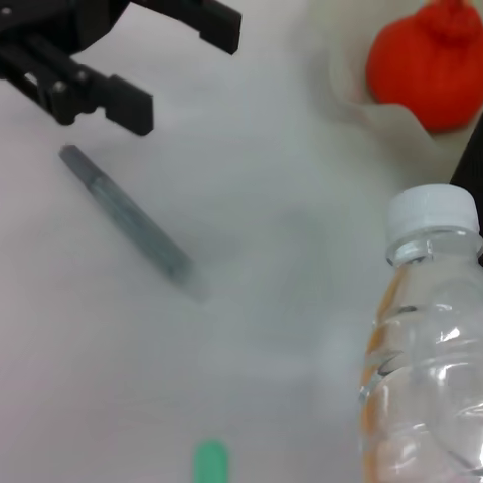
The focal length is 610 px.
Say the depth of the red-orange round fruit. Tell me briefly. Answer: The distance from the camera to the red-orange round fruit is 15.7 inches.
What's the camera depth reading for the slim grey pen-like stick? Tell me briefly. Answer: Along the camera's viewing axis, the slim grey pen-like stick is 14.0 inches out.
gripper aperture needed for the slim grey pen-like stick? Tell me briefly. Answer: The width across the slim grey pen-like stick works out to 0.6 inches.
